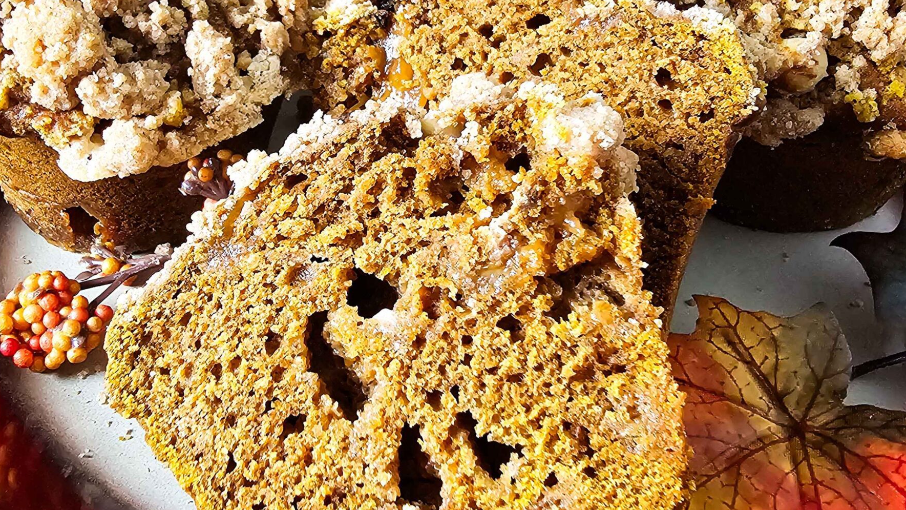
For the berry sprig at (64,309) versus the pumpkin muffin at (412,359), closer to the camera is the pumpkin muffin.
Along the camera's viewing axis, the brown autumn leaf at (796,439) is 0.22 m out.
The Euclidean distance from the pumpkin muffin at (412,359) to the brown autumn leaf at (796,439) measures 0.07 m.
